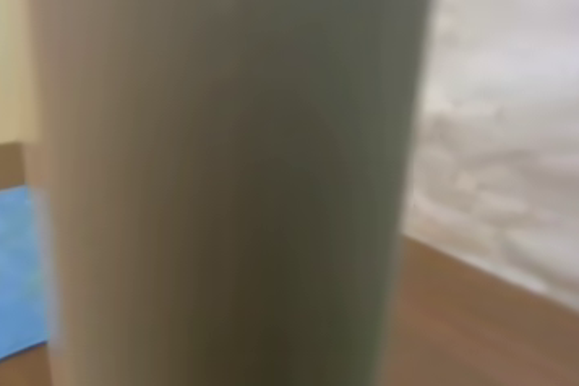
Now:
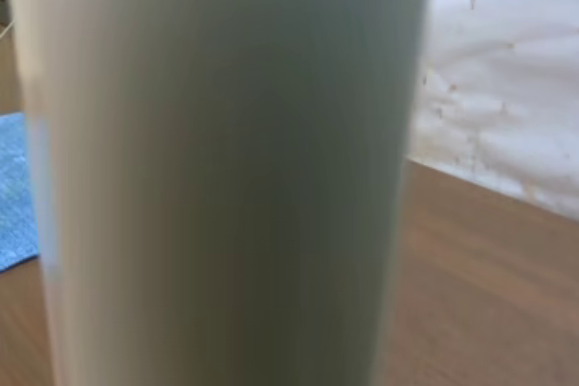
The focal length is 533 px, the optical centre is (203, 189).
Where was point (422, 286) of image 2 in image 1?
[447, 376]
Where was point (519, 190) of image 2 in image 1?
[543, 288]
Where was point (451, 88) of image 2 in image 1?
[479, 187]
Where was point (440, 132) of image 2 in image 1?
[467, 226]
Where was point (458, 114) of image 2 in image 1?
[484, 211]
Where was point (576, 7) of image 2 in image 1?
out of view
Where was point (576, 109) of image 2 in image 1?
out of view
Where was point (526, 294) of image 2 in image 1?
out of view
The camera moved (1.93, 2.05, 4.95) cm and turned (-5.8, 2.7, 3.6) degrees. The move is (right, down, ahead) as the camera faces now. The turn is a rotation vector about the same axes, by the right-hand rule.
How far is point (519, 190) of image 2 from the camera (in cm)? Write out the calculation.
Match in image 1: (543, 288)
Lens distortion: small
With the camera's turn undone = (543, 288) rotated by (5.8, -2.7, -3.6) degrees = (509, 211)
Shift in y = 211 - 190 = 21 px
Pixels from centre = 211 - 189 = 22 px
Depth = (focal length * move down - pixels from centre * move ahead) / shift = (533 * 2.05 - 22 * 4.95) / 21 = (1092.65 - 108.9) / 21 = 983.75 / 21 = 46.8 cm
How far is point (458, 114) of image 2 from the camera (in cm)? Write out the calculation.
Match in image 1: (484, 211)
Lens distortion: small
With the camera's turn undone = (484, 211) rotated by (5.8, -2.7, -3.6) degrees = (452, 141)
Shift in y = 141 - 114 = 27 px
Pixels from centre = 141 - 189 = -48 px
Depth = (focal length * move down - pixels from centre * move ahead) / shift = (533 * 2.05 - (-48) * 4.95) / 27 = (1092.65 - (-237.6)) / 27 = 1330.25 / 27 = 49.3 cm
